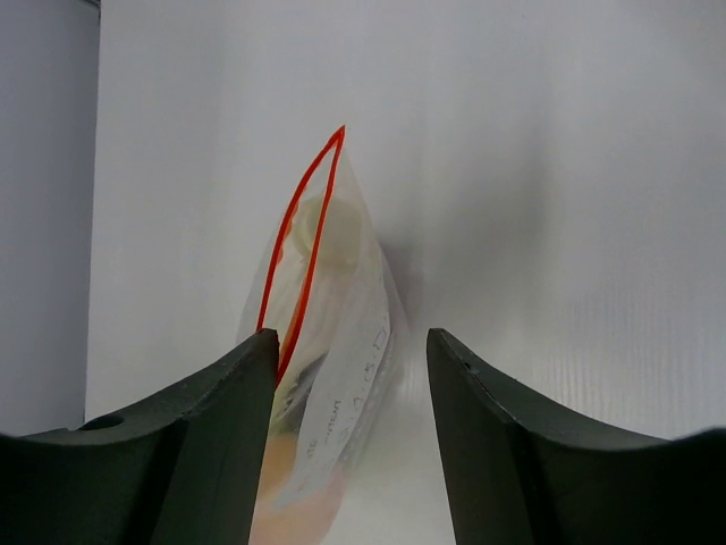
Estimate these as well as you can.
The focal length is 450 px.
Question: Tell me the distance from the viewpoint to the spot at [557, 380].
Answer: ~28.2cm.

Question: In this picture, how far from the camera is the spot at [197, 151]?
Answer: ~49.3cm.

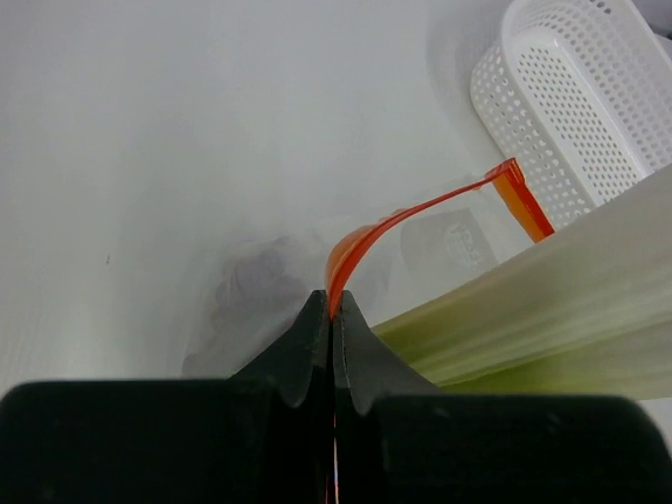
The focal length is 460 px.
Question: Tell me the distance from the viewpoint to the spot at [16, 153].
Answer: ~32.6cm.

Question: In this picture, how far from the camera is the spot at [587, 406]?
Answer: ~3.3cm.

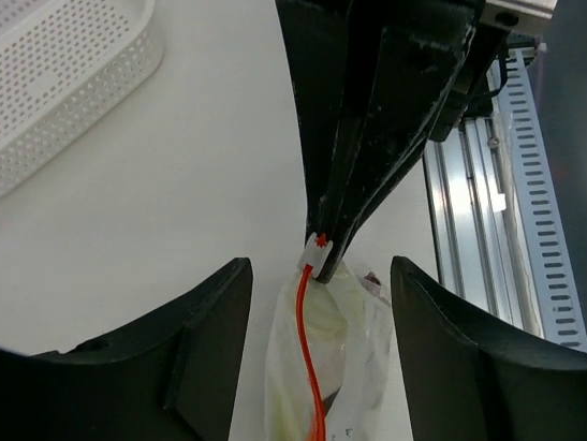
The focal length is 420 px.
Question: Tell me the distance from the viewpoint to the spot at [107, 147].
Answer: ~50.5cm.

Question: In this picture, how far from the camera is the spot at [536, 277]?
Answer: ~40.5cm.

